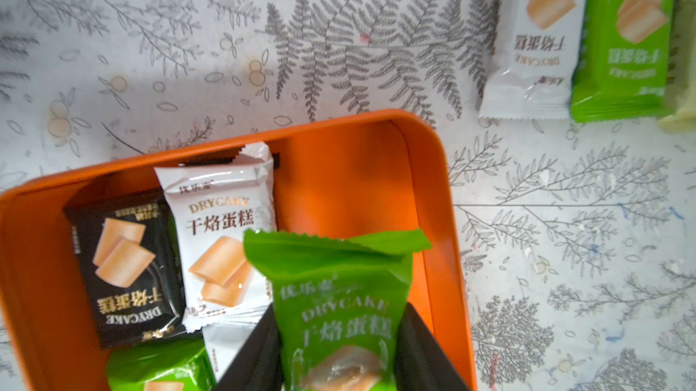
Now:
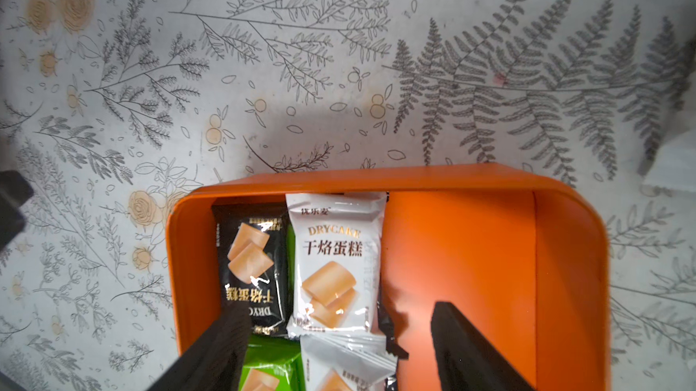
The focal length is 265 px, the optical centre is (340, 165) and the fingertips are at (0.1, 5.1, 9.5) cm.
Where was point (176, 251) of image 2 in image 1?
[6, 272]
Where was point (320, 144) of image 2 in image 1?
[200, 119]
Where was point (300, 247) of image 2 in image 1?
[183, 229]
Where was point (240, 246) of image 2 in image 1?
[109, 246]
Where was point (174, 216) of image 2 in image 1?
out of view
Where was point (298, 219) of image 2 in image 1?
[176, 199]
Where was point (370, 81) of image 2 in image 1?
[245, 47]
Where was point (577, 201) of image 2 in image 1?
[420, 125]
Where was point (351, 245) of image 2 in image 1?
[241, 215]
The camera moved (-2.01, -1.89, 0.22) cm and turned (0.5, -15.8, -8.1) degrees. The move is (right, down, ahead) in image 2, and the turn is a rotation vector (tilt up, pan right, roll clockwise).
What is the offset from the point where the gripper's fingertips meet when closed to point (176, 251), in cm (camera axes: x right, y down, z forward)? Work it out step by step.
In image 1: (6, 272)
Lens distortion: small
Without the rotation = (6, 272) rotated by (-0.5, 15.8, 8.1) degrees = (140, 216)
Disparity in x = 140 − 176 = -36 px
Pixels from centre = 140 − 340 = -200 px
Depth = (focal length × move right − pixels from centre × move ahead) / disparity = (265 × (-2.01) − (-200) × 0.22) / (-36) = (-532.65 − (-44)) / (-36) = -488.65 / (-36) = 13.6 cm
Right of the camera ≈ -8.4 cm
Down from the camera ≈ 4.1 cm
Offset = (right, down, depth) − fingertips = (-8.4, 4.1, 13.6) − (0.1, 5.1, 9.5) = (-8.5, -1.0, 4.1) cm
If I closed now, would that point be between the fingertips? no
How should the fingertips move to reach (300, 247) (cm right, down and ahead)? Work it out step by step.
In image 1: (183, 229)
Lens distortion: small
Without the rotation = (183, 229) rotated by (-0.5, 15.8, 8.1) degrees = (263, 209)
Disparity in y = 209 − 247 = -38 px
Pixels from centre = 209 − 165 = 44 px
Depth = (focal length × move down − pixels from centre × move ahead) / disparity = (265 × (-1.89) − 44 × 0.22) / (-38) = (-500.85 − 9.68) / (-38) = -510.53 / (-38) = 13.4 cm
Right of the camera ≈ -2.0 cm
Down from the camera ≈ 3.9 cm
Offset = (right, down, depth) − fingertips = (-2.0, 3.9, 13.4) − (0.1, 5.1, 9.5) = (-2.1, -1.2, 3.9) cm
If I closed now, would that point be between the fingertips? no
